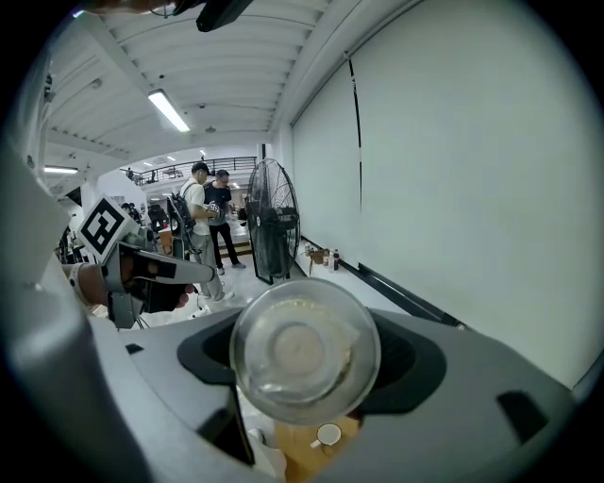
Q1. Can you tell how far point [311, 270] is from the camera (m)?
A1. 1.731 meters.

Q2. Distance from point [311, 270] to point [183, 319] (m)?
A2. 1.644 meters.

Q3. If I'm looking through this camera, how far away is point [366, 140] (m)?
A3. 0.898 meters.

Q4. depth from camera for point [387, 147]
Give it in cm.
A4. 75.7 centimeters.

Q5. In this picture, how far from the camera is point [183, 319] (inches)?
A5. 47.8 inches.

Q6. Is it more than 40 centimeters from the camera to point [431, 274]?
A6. Yes.

